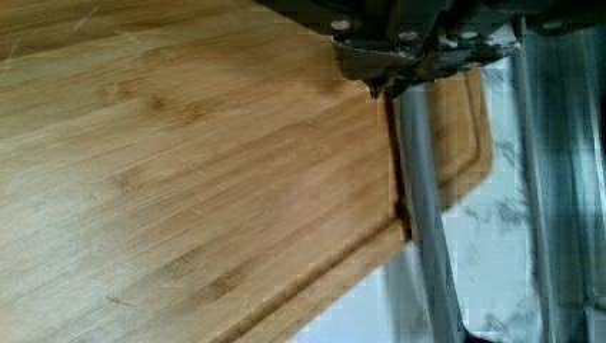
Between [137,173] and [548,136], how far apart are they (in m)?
0.323

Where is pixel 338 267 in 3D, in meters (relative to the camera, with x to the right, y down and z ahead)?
(0.014, 0.048, 0.209)

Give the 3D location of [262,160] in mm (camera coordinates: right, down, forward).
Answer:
(-20, -3, 187)

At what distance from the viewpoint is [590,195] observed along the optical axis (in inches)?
13.40

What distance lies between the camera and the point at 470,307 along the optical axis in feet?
1.006

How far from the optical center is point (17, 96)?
135 mm

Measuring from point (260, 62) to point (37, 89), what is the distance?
0.084 m

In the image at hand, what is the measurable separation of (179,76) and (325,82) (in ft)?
0.236

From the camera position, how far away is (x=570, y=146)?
1.134ft

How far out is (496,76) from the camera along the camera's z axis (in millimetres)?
344

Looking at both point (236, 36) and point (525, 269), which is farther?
point (525, 269)

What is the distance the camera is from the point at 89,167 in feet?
0.480

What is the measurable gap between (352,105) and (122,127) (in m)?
0.111

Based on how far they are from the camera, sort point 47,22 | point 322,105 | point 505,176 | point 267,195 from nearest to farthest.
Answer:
point 47,22, point 267,195, point 322,105, point 505,176

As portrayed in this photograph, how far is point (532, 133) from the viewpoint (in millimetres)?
361

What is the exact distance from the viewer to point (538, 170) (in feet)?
1.189

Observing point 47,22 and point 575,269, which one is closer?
point 47,22

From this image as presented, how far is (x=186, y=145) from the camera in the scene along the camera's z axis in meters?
0.166

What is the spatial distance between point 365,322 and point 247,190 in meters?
0.113

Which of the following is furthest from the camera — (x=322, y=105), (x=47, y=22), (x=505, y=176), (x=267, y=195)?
(x=505, y=176)

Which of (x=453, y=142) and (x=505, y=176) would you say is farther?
(x=505, y=176)

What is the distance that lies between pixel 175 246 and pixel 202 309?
1.06 inches

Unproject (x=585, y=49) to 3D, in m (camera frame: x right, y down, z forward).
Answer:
(0.208, -0.089, 0.333)
